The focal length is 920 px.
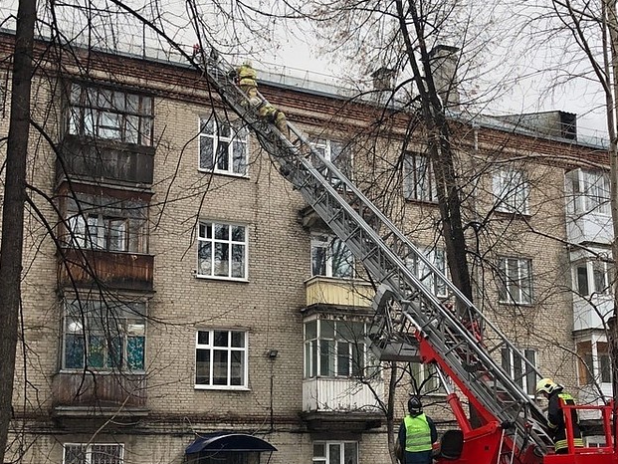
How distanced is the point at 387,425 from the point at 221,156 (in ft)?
56.1

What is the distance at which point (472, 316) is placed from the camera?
14761 millimetres

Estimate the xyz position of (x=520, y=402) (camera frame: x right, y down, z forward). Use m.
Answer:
(2.98, 2.40, 12.61)

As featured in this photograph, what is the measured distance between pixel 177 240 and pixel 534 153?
11469mm

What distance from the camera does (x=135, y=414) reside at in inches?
924

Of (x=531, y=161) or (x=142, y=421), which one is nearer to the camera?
(x=531, y=161)

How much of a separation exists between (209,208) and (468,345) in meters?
14.2

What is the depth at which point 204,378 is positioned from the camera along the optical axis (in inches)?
996

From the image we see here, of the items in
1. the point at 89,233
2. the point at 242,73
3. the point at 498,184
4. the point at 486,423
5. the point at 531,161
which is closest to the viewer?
the point at 89,233

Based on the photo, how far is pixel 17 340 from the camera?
965 centimetres

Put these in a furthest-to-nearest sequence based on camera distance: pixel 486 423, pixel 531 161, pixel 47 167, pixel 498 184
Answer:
1. pixel 498 184
2. pixel 47 167
3. pixel 531 161
4. pixel 486 423

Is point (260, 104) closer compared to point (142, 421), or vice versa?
point (260, 104)

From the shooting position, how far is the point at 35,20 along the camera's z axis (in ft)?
32.0

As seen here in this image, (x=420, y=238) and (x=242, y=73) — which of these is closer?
(x=242, y=73)

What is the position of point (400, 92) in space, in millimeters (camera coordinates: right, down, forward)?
(1934, -2922, 19360)

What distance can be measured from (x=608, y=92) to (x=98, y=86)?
10.3m

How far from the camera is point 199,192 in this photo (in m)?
11.4

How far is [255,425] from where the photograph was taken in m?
25.5

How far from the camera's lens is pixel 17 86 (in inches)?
381

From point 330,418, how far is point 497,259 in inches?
333

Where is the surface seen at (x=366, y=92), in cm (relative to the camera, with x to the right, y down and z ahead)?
(114, -271, 1805)

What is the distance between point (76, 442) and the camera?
74.8ft

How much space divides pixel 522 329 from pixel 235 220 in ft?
32.5
